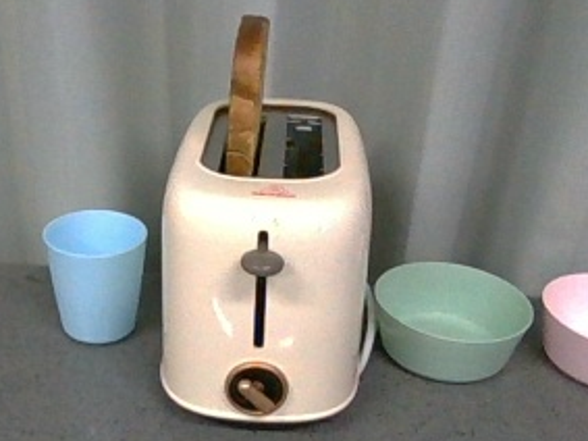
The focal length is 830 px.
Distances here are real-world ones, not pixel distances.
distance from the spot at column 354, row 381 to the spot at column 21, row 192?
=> ~361 mm.
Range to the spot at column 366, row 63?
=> ~707 mm.
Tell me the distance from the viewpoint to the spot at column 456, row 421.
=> ~582 mm.
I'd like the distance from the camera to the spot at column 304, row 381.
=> ~519 mm.
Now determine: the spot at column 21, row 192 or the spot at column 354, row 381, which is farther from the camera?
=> The spot at column 21, row 192.
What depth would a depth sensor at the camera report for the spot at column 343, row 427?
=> ~564 mm.
